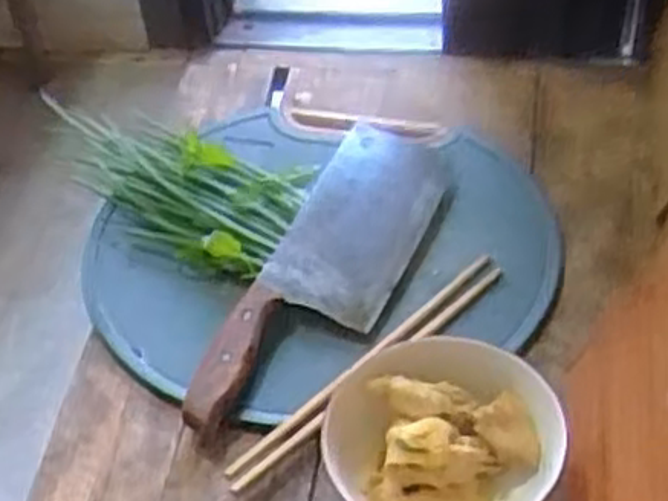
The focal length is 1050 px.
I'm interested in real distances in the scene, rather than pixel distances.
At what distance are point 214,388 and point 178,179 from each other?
20.6cm

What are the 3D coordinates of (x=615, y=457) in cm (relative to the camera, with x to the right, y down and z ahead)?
(15.6, 11.5, 58.3)

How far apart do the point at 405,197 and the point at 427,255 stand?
0.048 metres

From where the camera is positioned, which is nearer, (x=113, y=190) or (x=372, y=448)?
(x=372, y=448)

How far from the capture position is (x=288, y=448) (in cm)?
67.4

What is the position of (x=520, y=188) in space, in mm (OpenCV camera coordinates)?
(143, -47, 806)

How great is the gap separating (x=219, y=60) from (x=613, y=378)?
21.44 inches

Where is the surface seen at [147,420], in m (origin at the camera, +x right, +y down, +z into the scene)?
(-0.126, 0.115, 0.705)

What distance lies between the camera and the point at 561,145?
0.858 m

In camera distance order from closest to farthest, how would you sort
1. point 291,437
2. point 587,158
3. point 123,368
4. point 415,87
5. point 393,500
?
point 393,500, point 291,437, point 123,368, point 587,158, point 415,87

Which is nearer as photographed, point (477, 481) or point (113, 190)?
point (477, 481)

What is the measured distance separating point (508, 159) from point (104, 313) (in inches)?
13.26

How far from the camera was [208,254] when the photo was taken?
0.788m

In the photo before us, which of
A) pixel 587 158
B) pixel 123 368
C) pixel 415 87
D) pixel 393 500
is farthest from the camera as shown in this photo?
pixel 415 87

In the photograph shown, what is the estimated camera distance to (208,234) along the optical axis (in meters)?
0.807

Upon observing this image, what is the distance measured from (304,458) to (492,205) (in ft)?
0.843

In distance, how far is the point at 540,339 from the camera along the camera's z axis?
731 millimetres

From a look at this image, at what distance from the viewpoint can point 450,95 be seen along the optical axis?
95.2 centimetres

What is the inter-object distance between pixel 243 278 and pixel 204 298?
3.2cm

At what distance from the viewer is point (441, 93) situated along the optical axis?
37.68 inches

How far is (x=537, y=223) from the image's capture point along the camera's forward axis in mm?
775

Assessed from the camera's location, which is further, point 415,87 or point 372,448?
point 415,87

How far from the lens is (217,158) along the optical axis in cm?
82.9
